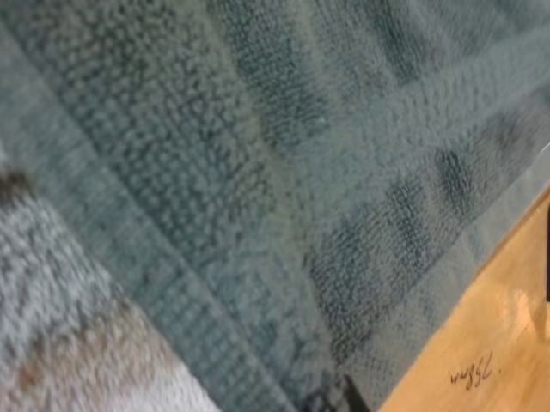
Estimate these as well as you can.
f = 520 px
### How far is the spot at pixel (x=127, y=190) from where the picture was taken? Use mm.
83

### How far is the spot at pixel (x=126, y=235) from where the picture was taken? Use mm.
84

### How far is the spot at pixel (x=64, y=137) from where the picture was taken? Use mm.
78

### How far is the spot at pixel (x=336, y=186) from where the picture was taken? Use mm.
127

### How far is the spot at pixel (x=145, y=220) from where the picture was taken? Use mm.
84

### How far is the spot at pixel (x=362, y=144) from where the picture was taken? Use mm.
134

